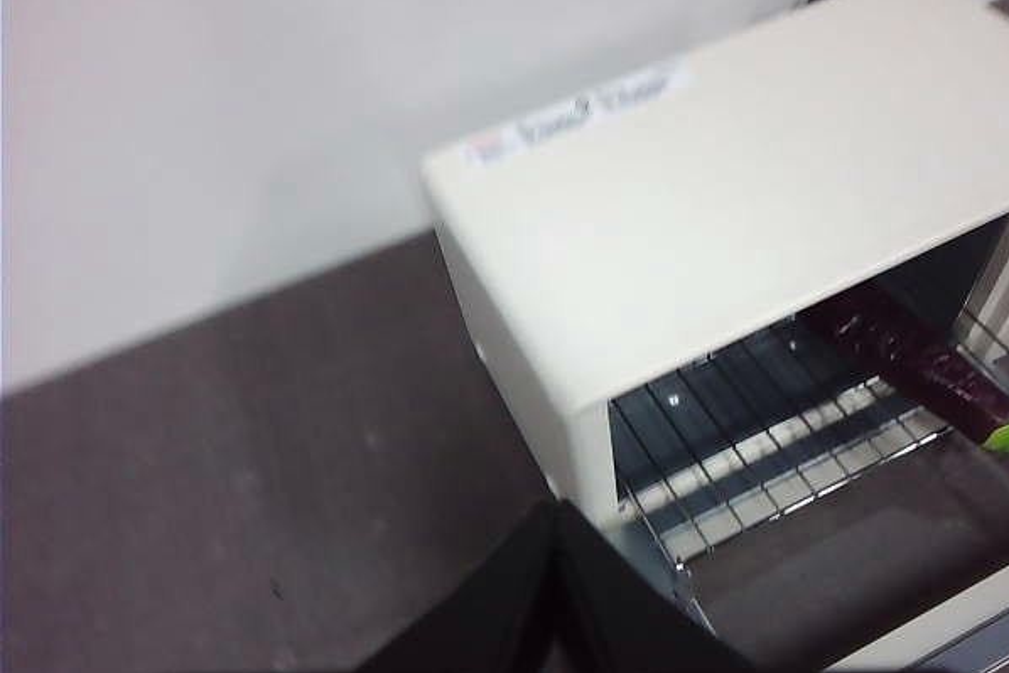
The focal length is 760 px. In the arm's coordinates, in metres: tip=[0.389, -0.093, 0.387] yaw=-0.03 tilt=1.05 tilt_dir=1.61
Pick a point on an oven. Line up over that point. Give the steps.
Oven: pixel (758, 184)
Spot straight below the gripper: below the picture
Offset right in the picture ≈ 0.089 m
Offset up in the picture ≈ 0.274 m
Picture right, in the arm's axes = (cos(yaw), sin(yaw)) = (cos(-0.03), sin(-0.03)) = (1.000, -0.030)
Picture up, in the arm's axes = (-sin(yaw), cos(yaw)) = (0.030, 1.000)
Move = offset right * picture right + offset up * picture up = 0.089 * (1.000, -0.030) + 0.274 * (0.030, 1.000) = (0.097, 0.271) m
Target = tip + move = (0.389, -0.093) + (0.097, 0.271) = (0.486, 0.178) m
Length of the move = sqrt(0.097^2 + 0.271^2) = 0.288 m
Lined up before the move (within 0.02 m)? 0.288 >= 0.02, so no
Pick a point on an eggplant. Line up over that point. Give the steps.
Eggplant: pixel (920, 356)
Spot straight below the gripper: below the picture
Offset right in the picture ≈ 0.179 m
Offset up in the picture ≈ 0.229 m
Picture right, in the arm's axes = (cos(yaw), sin(yaw)) = (cos(-0.03), sin(-0.03)) = (1.000, -0.030)
Picture up, in the arm's axes = (-sin(yaw), cos(yaw)) = (0.030, 1.000)
Move = offset right * picture right + offset up * picture up = 0.179 * (1.000, -0.030) + 0.229 * (0.030, 1.000) = (0.186, 0.224) m
Target = tip + move = (0.389, -0.093) + (0.186, 0.224) = (0.575, 0.131) m
Length of the move = sqrt(0.186^2 + 0.224^2) = 0.291 m
Lined up before the move (within 0.02 m)? 0.291 >= 0.02, so no
